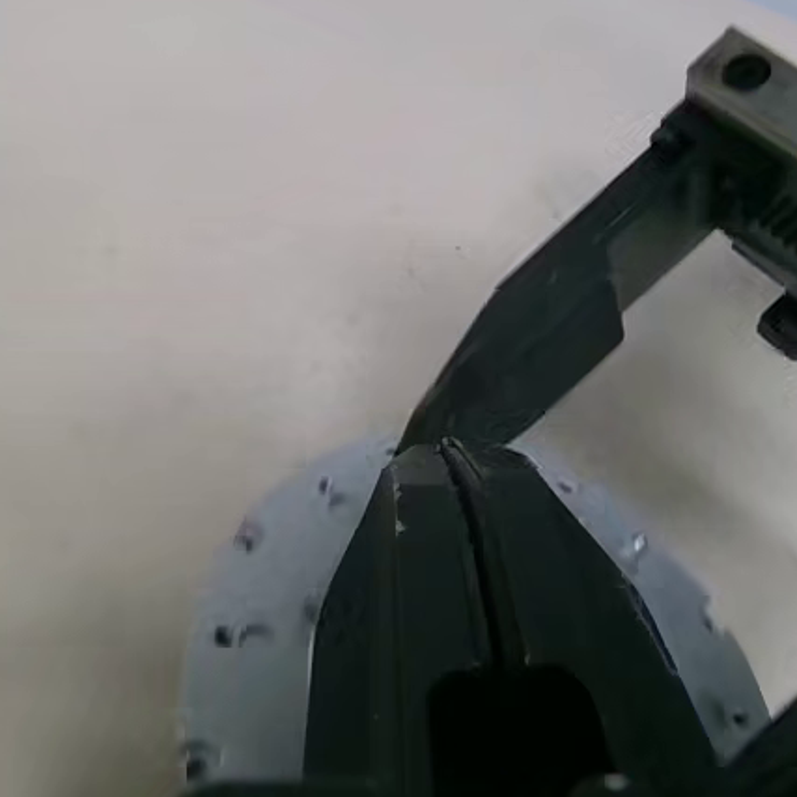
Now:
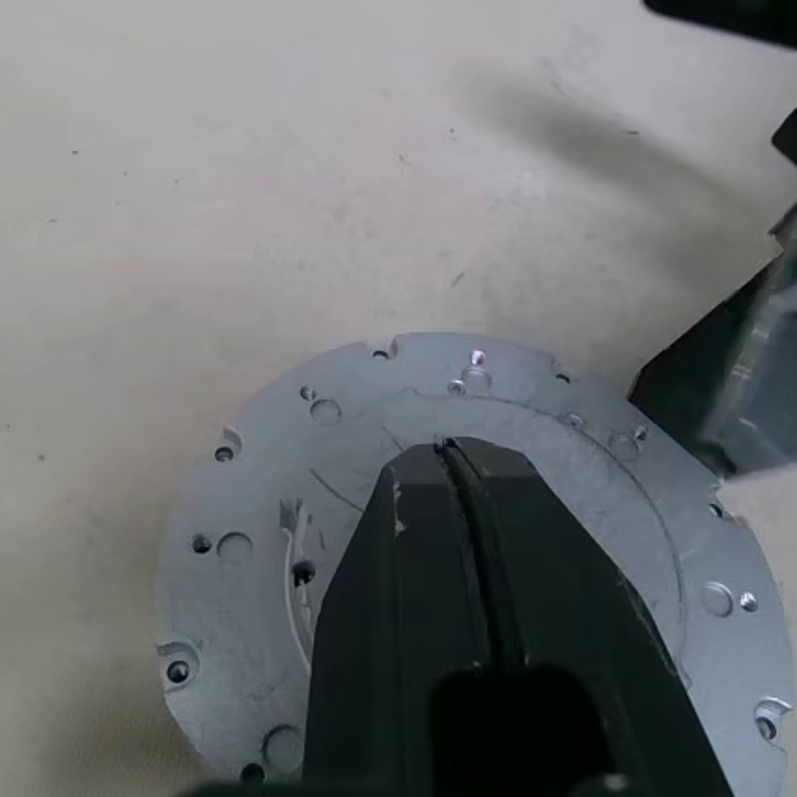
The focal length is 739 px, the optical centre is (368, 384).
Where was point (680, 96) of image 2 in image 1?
hidden
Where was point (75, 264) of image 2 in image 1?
[104, 357]
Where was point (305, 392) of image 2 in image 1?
[325, 485]
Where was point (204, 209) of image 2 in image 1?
[227, 313]
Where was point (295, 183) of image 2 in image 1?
[312, 292]
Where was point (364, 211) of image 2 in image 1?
[376, 321]
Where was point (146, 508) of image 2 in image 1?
[161, 595]
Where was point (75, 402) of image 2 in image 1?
[98, 488]
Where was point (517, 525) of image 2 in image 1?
on the gripper
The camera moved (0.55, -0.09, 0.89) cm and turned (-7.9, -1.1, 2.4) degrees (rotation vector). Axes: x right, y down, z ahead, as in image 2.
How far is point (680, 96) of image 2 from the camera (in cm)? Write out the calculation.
Same point in image 1: hidden, so can't triangulate
Estimated depth ≈ 24.6 cm
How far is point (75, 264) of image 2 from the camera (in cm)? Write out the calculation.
Same point in image 1: (104, 357)
Lens distortion: small
Without the rotation = (104, 357) rotated by (7.9, 1.1, -2.4) degrees = (113, 265)
Shift in x = 113 - 75 = 38 px
Pixels from centre = 113 - 368 = -255 px
Depth = (focal length × move right - pixels from centre × move ahead) / shift = (739 × 0.55 - (-255) × 0.89) / 38 = (406.45 - (-226.95)) / 38 = 633.4 / 38 = 16.7 cm
